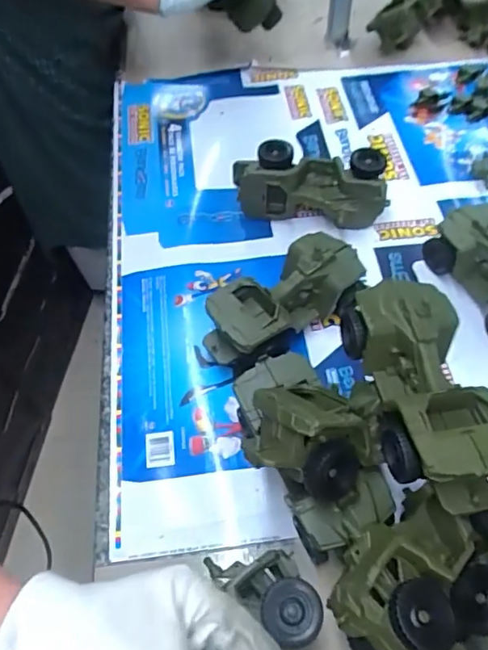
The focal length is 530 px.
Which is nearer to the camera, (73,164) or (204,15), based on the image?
(204,15)

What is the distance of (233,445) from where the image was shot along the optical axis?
53.0 centimetres

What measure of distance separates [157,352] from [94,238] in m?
0.686

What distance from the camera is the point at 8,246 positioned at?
1.028 m

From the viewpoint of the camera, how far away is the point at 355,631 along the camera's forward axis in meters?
0.373

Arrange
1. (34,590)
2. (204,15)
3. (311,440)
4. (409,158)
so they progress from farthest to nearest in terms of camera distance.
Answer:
1. (204,15)
2. (409,158)
3. (311,440)
4. (34,590)

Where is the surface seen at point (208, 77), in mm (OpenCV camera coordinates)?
(-56, -398, 846)

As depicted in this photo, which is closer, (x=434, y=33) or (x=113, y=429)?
(x=113, y=429)

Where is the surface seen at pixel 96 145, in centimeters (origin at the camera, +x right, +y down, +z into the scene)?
(-27.4, -33.3, 98.1)

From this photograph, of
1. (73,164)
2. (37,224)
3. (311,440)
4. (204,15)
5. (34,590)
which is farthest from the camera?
(37,224)

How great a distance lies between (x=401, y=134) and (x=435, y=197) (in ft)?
0.424

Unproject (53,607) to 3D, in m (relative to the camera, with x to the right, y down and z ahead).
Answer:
(-0.095, 0.141, 0.265)

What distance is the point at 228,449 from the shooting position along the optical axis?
1.733 feet

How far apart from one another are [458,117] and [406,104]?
7.8cm

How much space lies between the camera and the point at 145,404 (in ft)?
1.819

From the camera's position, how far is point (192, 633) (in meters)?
0.281

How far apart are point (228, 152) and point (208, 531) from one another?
554mm

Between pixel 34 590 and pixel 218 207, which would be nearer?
pixel 34 590

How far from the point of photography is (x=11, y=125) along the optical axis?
37.72 inches

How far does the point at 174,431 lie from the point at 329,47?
2.306ft

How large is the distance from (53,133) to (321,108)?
487mm

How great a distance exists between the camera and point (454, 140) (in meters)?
0.761

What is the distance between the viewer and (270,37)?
2.874 ft
